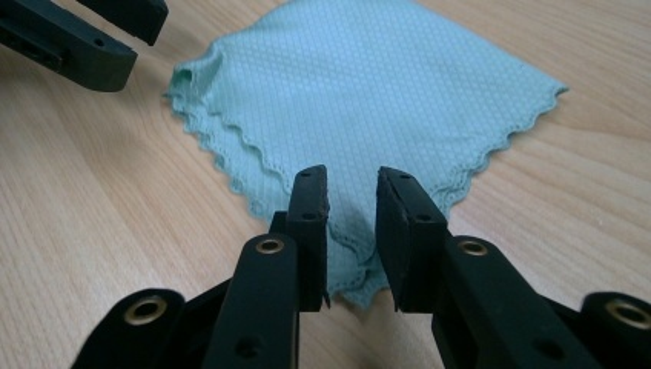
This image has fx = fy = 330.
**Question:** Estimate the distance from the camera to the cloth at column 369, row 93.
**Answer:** 15.0 cm

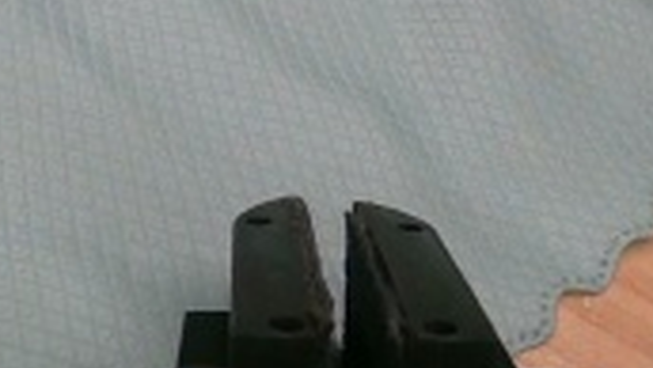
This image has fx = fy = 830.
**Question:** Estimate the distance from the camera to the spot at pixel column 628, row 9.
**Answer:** 16.3 cm

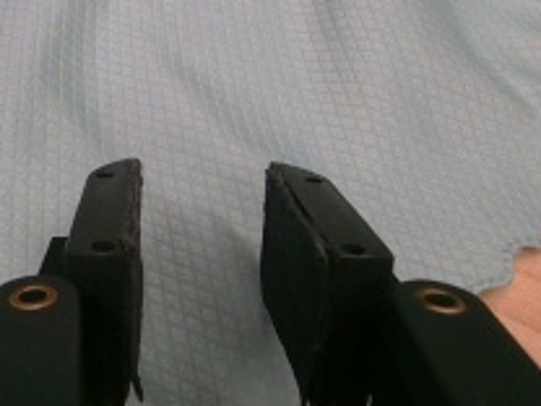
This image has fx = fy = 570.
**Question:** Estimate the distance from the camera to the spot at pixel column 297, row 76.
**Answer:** 14.2 cm

